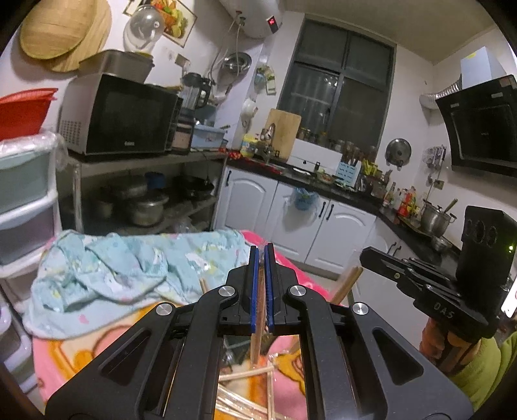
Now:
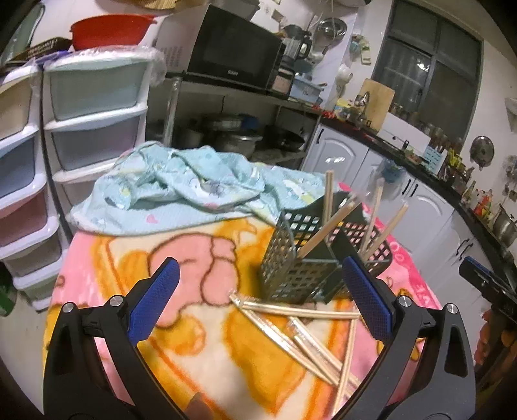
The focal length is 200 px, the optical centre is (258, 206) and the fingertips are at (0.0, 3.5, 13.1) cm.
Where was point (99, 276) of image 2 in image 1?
[64, 375]
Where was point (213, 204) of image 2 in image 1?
[127, 298]
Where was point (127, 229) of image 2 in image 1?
[69, 333]
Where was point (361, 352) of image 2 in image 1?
[283, 395]
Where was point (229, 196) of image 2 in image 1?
[138, 288]
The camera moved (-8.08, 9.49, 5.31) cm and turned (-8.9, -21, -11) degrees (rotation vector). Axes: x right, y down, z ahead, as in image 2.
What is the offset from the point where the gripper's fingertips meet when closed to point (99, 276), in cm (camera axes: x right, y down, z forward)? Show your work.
In image 1: (64, 375)
Lens distortion: too large to triangulate
Depth ≈ 19.9 cm
Right of the camera ≈ -22.1 cm
Down from the camera ≈ 9.8 cm
From the fingertips = (right, down, depth) − fingertips = (-22.1, 9.8, 19.9) − (0.0, 3.5, 13.1) = (-22.1, 6.3, 6.8) cm
Between the fingers? no
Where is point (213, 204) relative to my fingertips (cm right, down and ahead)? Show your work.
In image 1: (127, 298)
Lens distortion: too large to triangulate
Depth ≈ 37.0 cm
Right of the camera ≈ -8.4 cm
Down from the camera ≈ -0.2 cm
From the fingertips = (right, down, depth) − fingertips = (-8.4, -0.2, 37.0) − (0.0, 3.5, 13.1) = (-8.4, -3.7, 23.9) cm
Between the fingers? no
